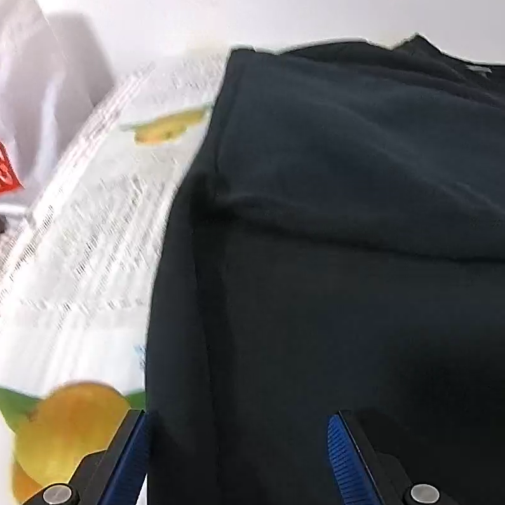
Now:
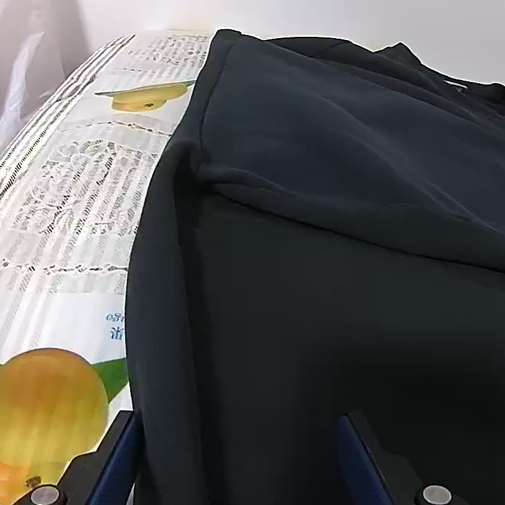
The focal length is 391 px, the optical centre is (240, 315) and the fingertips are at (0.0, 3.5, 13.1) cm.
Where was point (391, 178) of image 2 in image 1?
[408, 184]
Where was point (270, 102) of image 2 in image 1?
[283, 120]
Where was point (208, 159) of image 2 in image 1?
[224, 185]
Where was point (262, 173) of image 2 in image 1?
[276, 194]
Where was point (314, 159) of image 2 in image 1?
[329, 174]
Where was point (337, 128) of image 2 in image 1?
[350, 138]
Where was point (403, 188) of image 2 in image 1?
[421, 194]
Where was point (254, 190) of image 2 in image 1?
[269, 212]
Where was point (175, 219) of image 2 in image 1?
[191, 250]
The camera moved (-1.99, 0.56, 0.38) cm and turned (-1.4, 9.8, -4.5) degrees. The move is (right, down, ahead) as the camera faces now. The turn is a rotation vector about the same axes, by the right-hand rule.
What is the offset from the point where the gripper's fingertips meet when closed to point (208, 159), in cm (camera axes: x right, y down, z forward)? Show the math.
In image 1: (224, 185)
Lens distortion: small
Corrected for the turn = (224, 185) rotated by (1.4, -9.8, 4.5) degrees = (167, 168)
Shift in x = 167 - 208 = -41 px
Pixels from centre = 167 - 240 = -73 px
Depth = (focal length * move right - pixels from centre * move ahead) / shift = (391 * (-1.99) - (-73) * 0.38) / (-41) = (-778.09 - (-27.74)) / (-41) = -750.35 / (-41) = 18.3 cm
Right of the camera: about -1.6 cm
Down from the camera: about -7.8 cm
From the fingertips = (right, down, depth) - fingertips = (-1.6, -7.8, 18.3) - (0.0, 3.5, 13.1) = (-1.6, -11.3, 5.2) cm
If I closed now, would that point be between the fingertips? no
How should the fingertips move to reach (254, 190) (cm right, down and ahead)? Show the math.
In image 1: (269, 212)
Lens distortion: small
Corrected for the turn = (269, 212) rotated by (1.4, -9.8, 4.5) degrees = (210, 202)
Shift in x = 210 - 254 = -44 px
Pixels from centre = 210 - 240 = -30 px
Depth = (focal length * move right - pixels from centre * move ahead) / shift = (391 * (-1.99) - (-30) * 0.38) / (-44) = (-778.09 - (-11.4)) / (-44) = -766.69 / (-44) = 17.4 cm
Right of the camera = (x - centre x) * depth / focal length = (254 - 240) * 17.4 / 391 = 0.6 cm
Down from the camera = (y - centre y) * depth / focal length = (190 - 315) * 17.4 / 391 = -5.6 cm
From the fingertips = (right, down, depth) - fingertips = (0.6, -5.6, 17.4) - (0.0, 3.5, 13.1) = (0.6, -9.1, 4.3) cm
If I closed now, would that point be between the fingertips? no
